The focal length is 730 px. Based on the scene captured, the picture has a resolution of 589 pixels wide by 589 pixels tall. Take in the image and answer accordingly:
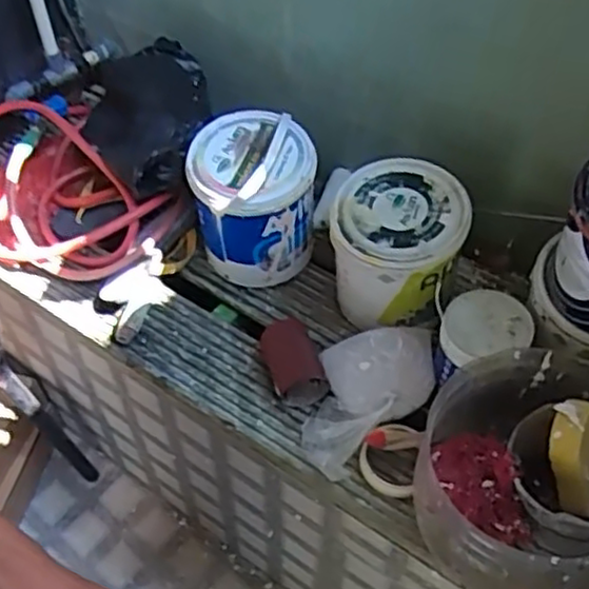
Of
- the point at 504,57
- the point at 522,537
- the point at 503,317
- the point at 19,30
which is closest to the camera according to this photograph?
the point at 522,537

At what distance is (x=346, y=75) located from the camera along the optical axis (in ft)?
3.718

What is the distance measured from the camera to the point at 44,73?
120.4 cm

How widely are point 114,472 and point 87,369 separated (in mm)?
406

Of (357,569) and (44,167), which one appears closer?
(357,569)

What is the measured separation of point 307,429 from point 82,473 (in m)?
0.682

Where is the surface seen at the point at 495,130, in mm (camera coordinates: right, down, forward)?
(287, -234, 1060)

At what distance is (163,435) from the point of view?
1159 mm

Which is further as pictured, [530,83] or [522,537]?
[530,83]

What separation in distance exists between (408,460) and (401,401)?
8.4cm

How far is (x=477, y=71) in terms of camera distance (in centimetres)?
103.7

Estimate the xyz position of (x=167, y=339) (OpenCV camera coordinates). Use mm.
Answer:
(-186, 66, 1057)

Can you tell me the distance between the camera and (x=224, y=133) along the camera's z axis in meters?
1.024

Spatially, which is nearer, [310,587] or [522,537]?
[522,537]

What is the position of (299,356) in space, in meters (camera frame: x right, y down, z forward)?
(0.007, 0.087, 1.010)

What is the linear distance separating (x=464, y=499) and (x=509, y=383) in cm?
14.9

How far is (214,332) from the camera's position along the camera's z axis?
107.3cm

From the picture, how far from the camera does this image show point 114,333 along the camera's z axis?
3.430 ft

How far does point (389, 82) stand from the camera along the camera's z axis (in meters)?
1.104

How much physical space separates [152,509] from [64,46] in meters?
0.876

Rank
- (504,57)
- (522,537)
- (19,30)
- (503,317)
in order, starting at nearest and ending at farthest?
(522,537), (503,317), (504,57), (19,30)

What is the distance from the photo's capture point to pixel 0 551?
445 mm

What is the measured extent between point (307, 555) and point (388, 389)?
37.0 cm
